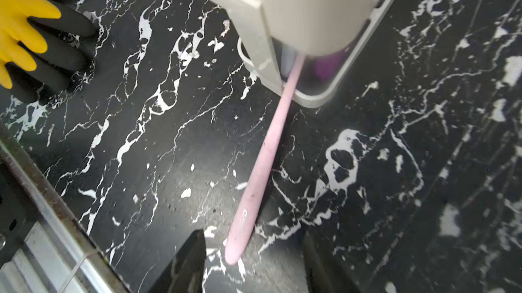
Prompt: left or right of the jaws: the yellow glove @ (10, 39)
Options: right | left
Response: left

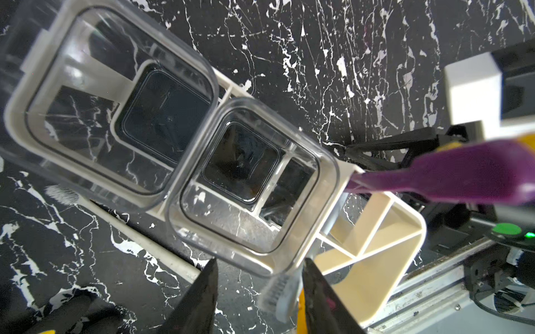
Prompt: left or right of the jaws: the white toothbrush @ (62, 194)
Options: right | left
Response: left

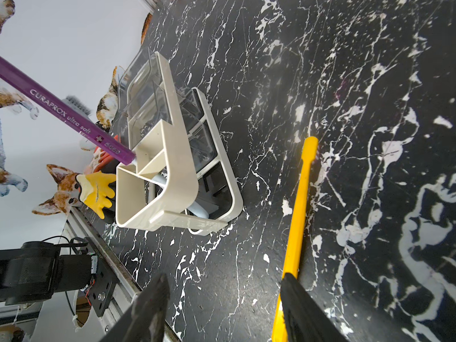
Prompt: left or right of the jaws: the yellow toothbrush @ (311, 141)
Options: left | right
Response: right

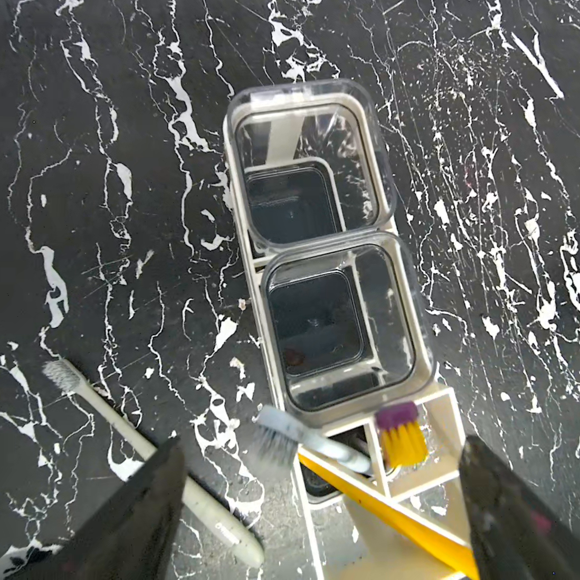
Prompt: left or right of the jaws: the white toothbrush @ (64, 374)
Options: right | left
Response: left

